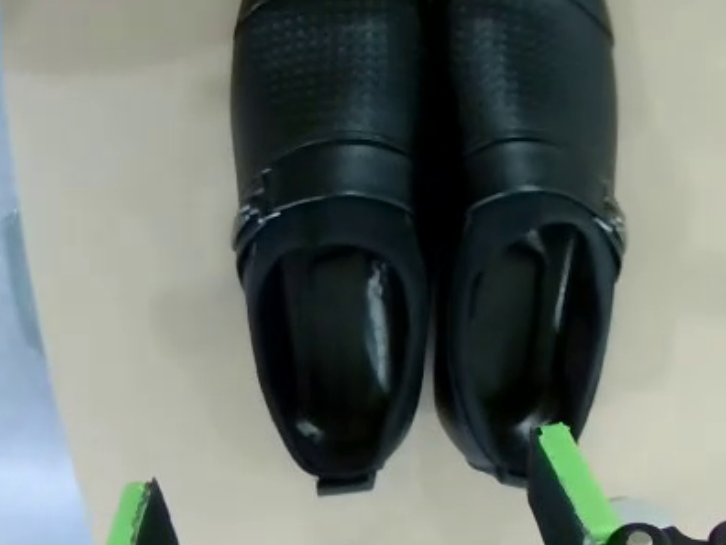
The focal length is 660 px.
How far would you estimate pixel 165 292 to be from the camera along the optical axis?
1.101 ft

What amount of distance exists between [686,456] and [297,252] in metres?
0.28

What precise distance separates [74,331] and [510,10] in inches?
10.89

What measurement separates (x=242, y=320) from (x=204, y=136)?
0.316 feet

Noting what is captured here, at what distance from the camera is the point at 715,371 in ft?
1.14

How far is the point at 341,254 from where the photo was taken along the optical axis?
245 millimetres

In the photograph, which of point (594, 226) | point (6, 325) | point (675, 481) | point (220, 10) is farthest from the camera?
point (6, 325)

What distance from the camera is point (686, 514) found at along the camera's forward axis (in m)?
0.38

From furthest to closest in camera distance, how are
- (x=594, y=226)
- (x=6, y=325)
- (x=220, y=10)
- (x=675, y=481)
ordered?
(x=6, y=325)
(x=675, y=481)
(x=220, y=10)
(x=594, y=226)

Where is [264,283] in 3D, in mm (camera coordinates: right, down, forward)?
(-36, 4, 245)

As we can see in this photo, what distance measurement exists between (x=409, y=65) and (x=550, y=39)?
0.205ft

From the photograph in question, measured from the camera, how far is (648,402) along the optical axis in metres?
0.35

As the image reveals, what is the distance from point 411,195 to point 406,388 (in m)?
0.08

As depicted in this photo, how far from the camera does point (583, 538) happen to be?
3.77 inches

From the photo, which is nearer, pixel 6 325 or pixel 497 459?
pixel 497 459

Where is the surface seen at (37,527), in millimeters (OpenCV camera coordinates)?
(-770, 613, 1370)

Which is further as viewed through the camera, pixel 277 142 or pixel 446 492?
pixel 446 492

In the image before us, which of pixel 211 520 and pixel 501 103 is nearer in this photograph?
pixel 501 103

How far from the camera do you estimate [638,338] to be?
1.125 feet

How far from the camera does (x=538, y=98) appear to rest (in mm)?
252

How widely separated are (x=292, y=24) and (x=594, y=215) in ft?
0.47

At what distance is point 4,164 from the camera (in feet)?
3.76

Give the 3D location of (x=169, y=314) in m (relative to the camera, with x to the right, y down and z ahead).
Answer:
(-0.102, 0.022, 0.339)
